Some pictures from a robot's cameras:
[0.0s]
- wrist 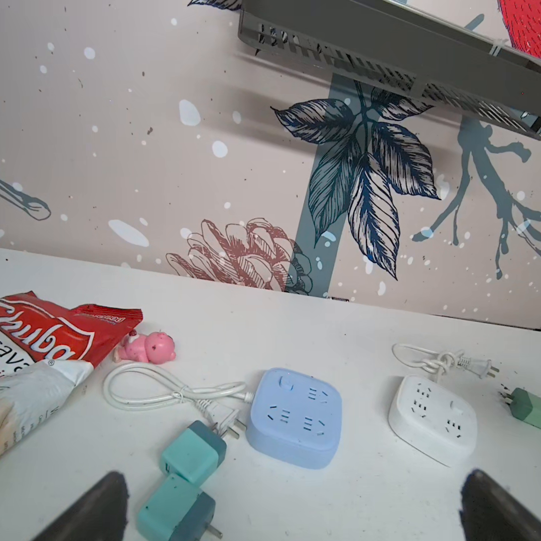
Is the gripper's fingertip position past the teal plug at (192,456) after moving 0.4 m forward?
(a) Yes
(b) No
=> (a) Yes
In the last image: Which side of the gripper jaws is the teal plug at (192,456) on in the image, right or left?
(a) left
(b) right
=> (a) left
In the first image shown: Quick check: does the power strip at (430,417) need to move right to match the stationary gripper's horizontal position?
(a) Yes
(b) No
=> (b) No
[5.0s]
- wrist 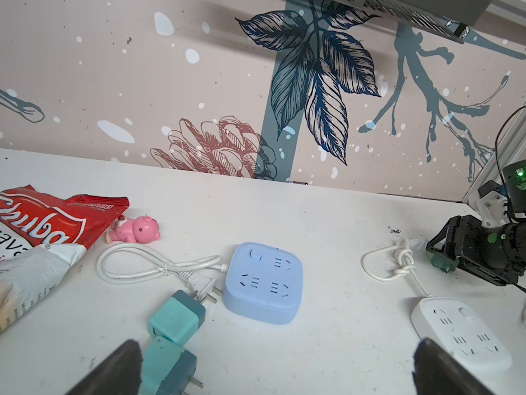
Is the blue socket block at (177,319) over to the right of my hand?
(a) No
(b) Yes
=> (a) No
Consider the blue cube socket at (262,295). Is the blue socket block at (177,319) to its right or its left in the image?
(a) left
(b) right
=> (a) left
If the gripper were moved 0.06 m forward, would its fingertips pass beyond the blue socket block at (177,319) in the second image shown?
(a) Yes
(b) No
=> (b) No
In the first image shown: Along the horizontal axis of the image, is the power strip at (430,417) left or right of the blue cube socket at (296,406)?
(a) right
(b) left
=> (a) right
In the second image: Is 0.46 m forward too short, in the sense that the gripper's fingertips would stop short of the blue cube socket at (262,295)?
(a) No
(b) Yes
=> (a) No
